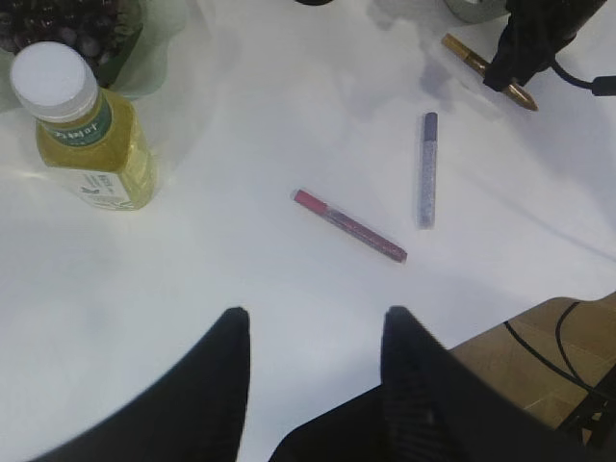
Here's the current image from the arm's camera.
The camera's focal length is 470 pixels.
What translation of the gripper, in its own frame, lands the fingertips on the bottle at x=90, y=141 in cm?
Left: 14.3 cm, up: 0.7 cm, forward: 19.9 cm.

